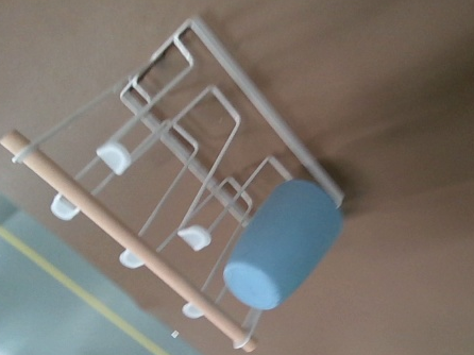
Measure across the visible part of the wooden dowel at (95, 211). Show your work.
Actual size ≈ 24.9 cm
Opposite edges: (5, 136), (255, 345)
Size in pixels = √((255 - 5)² + (345 - 136)²) = 326 px
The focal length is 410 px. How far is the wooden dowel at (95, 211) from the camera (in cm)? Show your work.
Distance from the camera = focal length × actual size / size in pixels = 410 × 24.9 / 326 = 31.3 cm
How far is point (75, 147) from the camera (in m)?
0.52
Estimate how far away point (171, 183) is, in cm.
51.0
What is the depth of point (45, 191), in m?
0.61
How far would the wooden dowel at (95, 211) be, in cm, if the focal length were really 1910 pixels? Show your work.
Distance from the camera = focal length × actual size / size in pixels = 1910 × 24.9 / 326 = 145.9 cm
